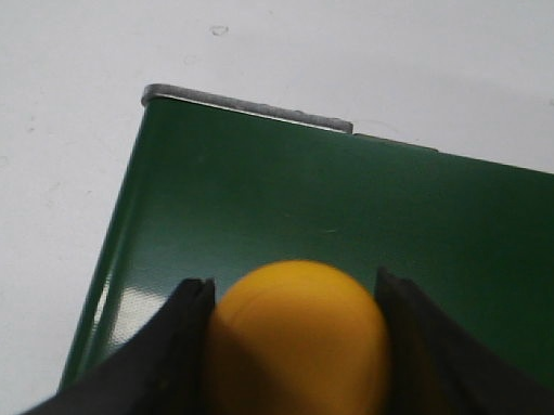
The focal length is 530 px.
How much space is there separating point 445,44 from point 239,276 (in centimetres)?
18.6

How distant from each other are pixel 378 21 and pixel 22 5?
0.633 ft

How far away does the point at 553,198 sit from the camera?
19.1 centimetres

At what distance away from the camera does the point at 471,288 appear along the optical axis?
0.183 m

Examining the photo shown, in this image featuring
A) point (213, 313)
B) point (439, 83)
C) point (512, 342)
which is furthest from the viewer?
point (439, 83)

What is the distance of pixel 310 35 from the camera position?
11.33 inches

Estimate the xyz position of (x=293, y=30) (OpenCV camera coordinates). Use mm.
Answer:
(9, -97, 288)

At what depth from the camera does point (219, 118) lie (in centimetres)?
19.8

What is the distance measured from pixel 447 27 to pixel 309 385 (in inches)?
9.68

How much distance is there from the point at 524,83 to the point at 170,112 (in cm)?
19.4

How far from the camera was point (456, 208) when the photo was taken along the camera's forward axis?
0.190 m

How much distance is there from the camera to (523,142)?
0.896 ft

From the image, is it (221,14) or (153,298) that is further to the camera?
(221,14)

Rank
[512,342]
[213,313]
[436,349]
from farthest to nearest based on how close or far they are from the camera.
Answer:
1. [512,342]
2. [213,313]
3. [436,349]

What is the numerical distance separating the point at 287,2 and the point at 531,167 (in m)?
0.157

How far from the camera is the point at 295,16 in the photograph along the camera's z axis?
0.954 feet

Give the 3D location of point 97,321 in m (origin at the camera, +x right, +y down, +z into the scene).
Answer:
(-0.060, 0.038, 0.181)

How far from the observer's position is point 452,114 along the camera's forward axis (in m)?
0.277

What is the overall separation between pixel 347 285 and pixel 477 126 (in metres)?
0.194

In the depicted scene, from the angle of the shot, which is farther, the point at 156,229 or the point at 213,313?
the point at 156,229

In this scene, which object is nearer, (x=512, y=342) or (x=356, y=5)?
(x=512, y=342)

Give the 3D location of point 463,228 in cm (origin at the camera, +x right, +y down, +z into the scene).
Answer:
(6.7, 0.7, 18.9)

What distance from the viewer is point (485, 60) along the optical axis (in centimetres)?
28.5
